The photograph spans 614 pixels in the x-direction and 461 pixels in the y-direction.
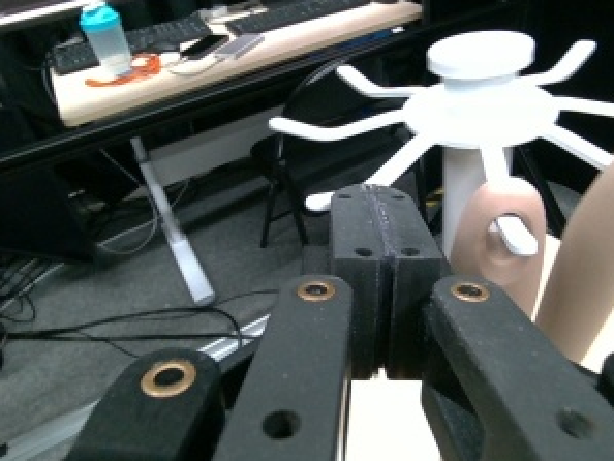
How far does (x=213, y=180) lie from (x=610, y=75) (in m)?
1.636

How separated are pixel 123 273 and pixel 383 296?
181.3cm

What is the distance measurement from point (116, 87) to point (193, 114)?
0.261m

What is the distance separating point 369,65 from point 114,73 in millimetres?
653

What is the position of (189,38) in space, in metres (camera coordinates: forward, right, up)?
(1.305, -0.337, 0.554)

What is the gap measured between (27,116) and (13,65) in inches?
6.33

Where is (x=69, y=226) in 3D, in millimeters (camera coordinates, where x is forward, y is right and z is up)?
(1587, -810, 15)

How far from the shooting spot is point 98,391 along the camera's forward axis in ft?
4.454

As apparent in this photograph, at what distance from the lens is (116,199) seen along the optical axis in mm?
2077

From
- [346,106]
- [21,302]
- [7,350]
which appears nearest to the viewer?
[346,106]

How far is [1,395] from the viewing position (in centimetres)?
139.8

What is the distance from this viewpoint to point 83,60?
1262mm

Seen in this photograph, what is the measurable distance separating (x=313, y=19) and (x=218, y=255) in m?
0.908

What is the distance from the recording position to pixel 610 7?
116.0 cm

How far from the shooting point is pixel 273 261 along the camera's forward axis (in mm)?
1677

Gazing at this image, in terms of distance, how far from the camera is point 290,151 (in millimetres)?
1379

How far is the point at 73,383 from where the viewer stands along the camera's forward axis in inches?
54.89

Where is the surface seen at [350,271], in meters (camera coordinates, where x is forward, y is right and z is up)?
(0.086, 0.008, -0.008)

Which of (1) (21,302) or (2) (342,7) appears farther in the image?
(1) (21,302)

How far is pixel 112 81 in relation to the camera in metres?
1.133

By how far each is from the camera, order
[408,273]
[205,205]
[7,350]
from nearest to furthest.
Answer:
[408,273] → [7,350] → [205,205]

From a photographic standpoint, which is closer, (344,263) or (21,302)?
(344,263)

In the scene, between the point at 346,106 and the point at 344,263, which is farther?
the point at 346,106
